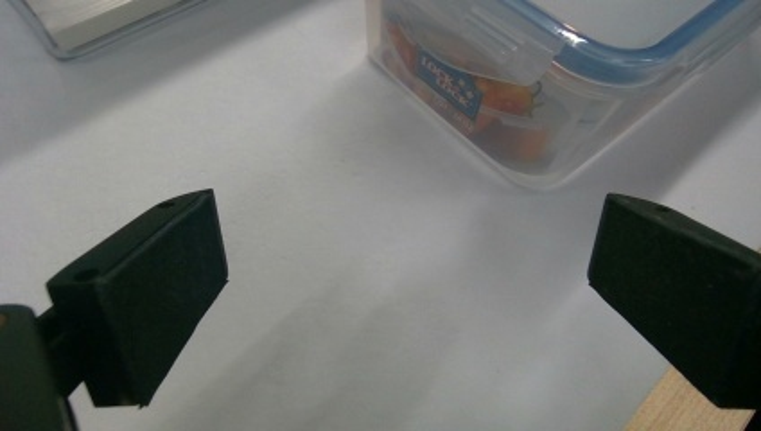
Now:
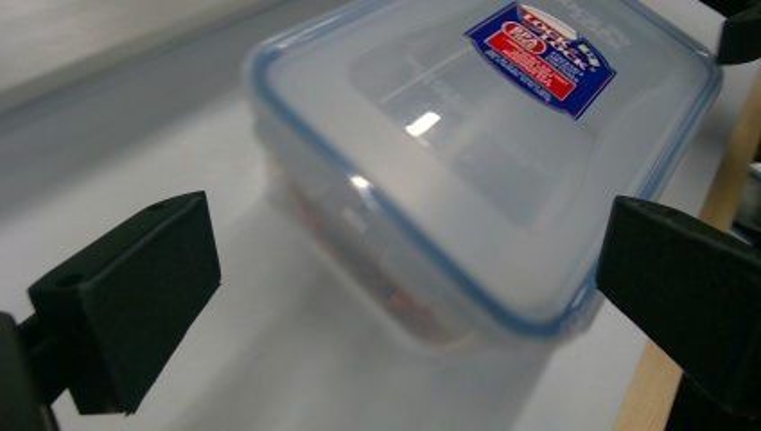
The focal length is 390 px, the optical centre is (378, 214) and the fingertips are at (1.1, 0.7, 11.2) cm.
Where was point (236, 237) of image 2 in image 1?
[333, 100]
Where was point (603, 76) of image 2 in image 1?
out of view
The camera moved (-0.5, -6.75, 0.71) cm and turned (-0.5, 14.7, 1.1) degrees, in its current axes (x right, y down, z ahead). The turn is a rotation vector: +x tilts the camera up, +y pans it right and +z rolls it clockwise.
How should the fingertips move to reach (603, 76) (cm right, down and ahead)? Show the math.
In image 1: out of view, so can't triangulate
Depth by eye ~ 15.6 cm
Right of the camera = (x - centre x) * depth / focal length = (603 - 378) * 15.6 / 390 = 9.0 cm
Down from the camera = (y - centre y) * depth / focal length = (76 - 214) * 15.6 / 390 = -5.5 cm
Offset = (right, down, depth) - fingertips = (9.0, -5.5, 15.6) - (1.1, 0.7, 11.2) = (7.9, -6.2, 4.4) cm
Is that point where the fingertips would close? no
